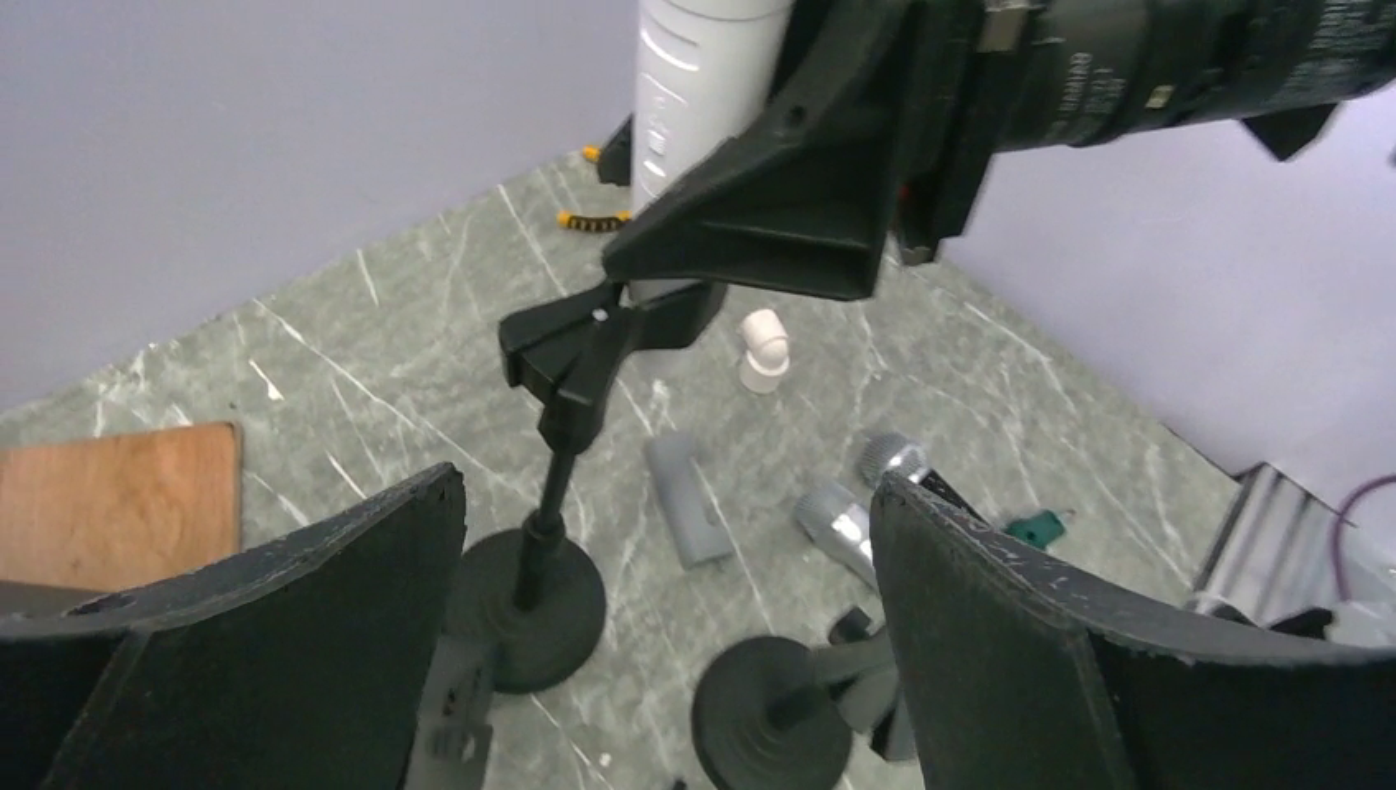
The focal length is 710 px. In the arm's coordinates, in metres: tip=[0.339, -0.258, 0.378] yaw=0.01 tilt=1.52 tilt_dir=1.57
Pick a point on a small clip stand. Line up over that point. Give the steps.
Small clip stand: pixel (525, 604)
Where the gripper would land: (577, 768)
Offset right in the picture ≈ -0.044 m
Offset up in the picture ≈ 0.087 m
Picture right, in the arm's axes = (cos(yaw), sin(yaw)) = (cos(0.01), sin(0.01)) = (1.000, 0.010)
Picture up, in the arm's axes = (-sin(yaw), cos(yaw)) = (-0.010, 1.000)
Move = offset right × picture right + offset up × picture up = -0.044 × (1.000, 0.010) + 0.087 × (-0.010, 1.000) = (-0.045, 0.087) m
New position = tip + move = (0.339, -0.258) + (-0.045, 0.087) = (0.294, -0.171) m
Distance to move = √((-0.045)² + 0.087²) = 0.098 m
Lined up before moving (within 0.02 m)? 0.098 ≥ 0.02, so no
